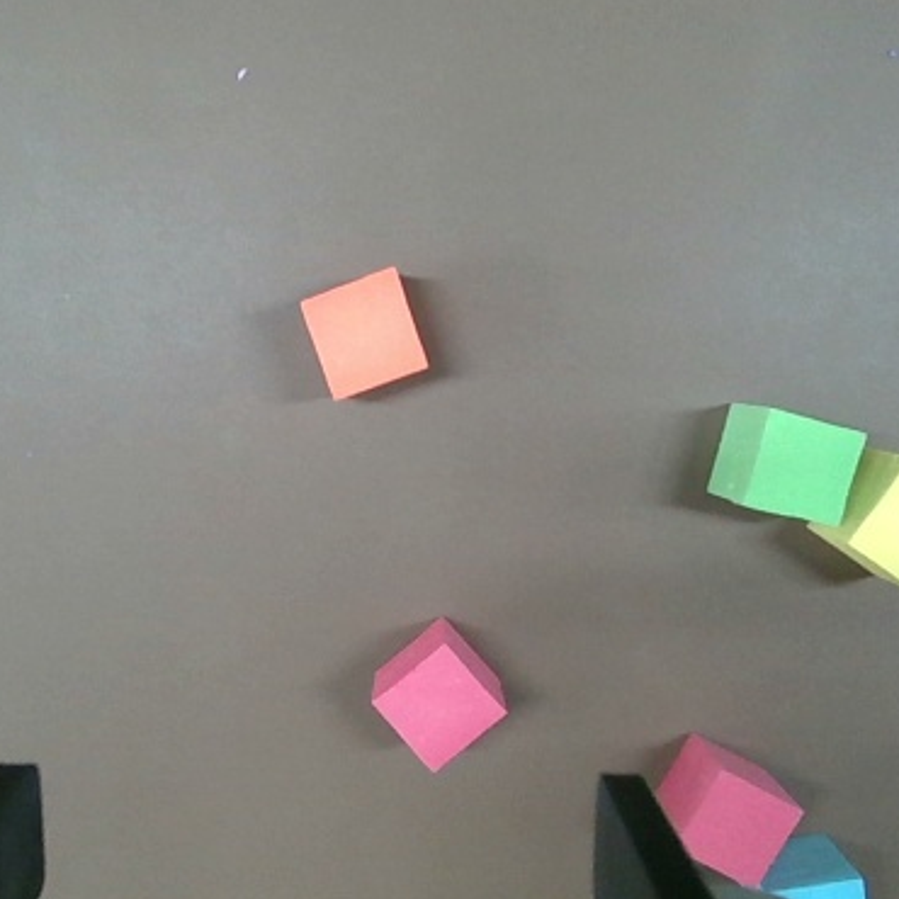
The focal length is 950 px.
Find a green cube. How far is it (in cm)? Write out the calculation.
Position in the image: (786, 462)
Opposite edges: (721, 446), (852, 482)
Apparent size = sqrt((852 - 721)**2 + (482 - 446)**2) = 136 px
True size ~ 7.8 cm
Depth = focal length * true size / apparent size = 950 * 7.8 / 136 = 54.5 cm
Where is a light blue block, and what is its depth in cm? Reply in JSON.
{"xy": [812, 875], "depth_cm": 59.7}
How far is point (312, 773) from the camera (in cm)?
64.7
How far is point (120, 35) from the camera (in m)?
0.59
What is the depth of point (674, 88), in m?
0.58
